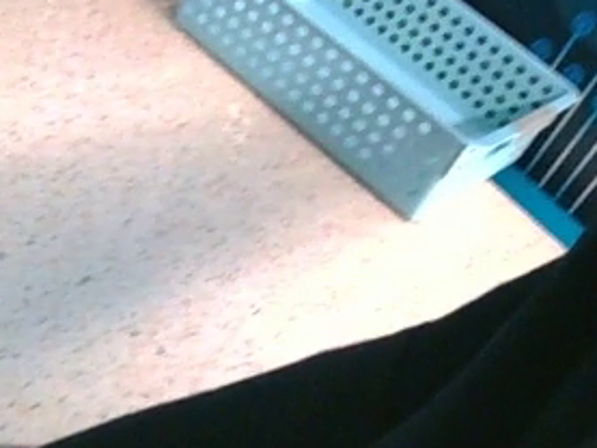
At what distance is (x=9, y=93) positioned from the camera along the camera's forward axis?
0.566m

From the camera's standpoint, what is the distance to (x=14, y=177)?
50.9cm

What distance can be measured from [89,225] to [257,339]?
0.401ft

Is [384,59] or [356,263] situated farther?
[384,59]

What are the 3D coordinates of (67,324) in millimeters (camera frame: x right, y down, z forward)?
(-123, 54, 442)

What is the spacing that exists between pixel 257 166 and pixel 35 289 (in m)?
0.213

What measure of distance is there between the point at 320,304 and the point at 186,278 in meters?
0.087

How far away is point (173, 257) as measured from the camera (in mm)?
512

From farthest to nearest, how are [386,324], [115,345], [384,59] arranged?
[384,59], [386,324], [115,345]

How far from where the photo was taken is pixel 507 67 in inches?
29.71

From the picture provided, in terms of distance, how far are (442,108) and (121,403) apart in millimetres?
476

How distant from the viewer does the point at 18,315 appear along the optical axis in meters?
0.433

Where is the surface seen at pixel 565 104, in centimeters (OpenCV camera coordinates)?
(21.8, -9.6, 70.1)

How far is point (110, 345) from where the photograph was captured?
44.2 centimetres

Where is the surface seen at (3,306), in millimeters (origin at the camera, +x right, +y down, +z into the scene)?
(-154, 44, 434)

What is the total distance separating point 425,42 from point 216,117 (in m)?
0.252

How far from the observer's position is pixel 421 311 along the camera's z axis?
0.567 meters

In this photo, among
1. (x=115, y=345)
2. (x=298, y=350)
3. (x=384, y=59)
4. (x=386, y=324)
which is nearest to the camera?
(x=115, y=345)

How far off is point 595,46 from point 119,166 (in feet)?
1.361

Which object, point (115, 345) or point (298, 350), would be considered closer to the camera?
point (115, 345)

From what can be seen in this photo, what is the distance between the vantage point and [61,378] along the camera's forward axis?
0.415m

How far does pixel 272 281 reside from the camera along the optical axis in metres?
0.530

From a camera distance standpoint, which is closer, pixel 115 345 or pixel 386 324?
pixel 115 345
